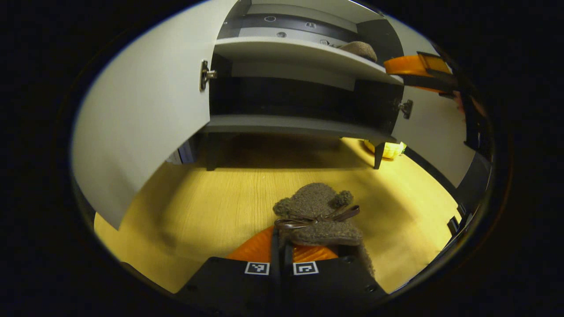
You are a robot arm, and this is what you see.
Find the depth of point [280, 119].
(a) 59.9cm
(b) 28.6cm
b
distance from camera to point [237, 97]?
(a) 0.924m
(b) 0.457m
b
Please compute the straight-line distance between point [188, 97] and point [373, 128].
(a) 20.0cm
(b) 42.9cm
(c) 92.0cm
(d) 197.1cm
b
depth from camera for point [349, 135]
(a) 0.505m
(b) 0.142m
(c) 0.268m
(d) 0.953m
c
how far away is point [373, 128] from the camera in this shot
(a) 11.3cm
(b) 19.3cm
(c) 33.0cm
c
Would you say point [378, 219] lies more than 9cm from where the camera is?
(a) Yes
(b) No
a
